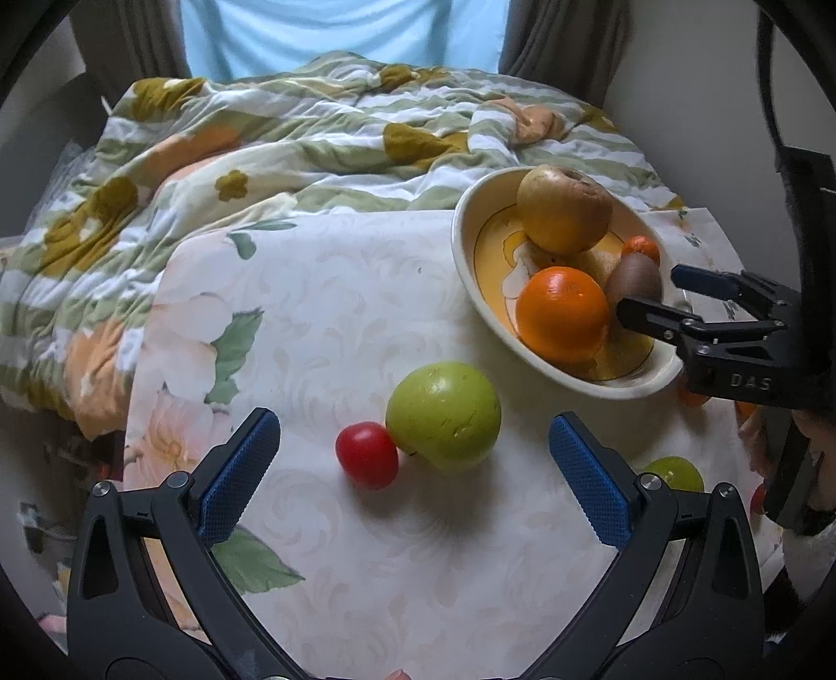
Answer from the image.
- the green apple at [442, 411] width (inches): 2.0
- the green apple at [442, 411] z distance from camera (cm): 12.8
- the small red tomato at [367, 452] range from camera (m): 0.141
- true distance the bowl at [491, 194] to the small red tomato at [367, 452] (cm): 20.1
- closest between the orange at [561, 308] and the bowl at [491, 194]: orange
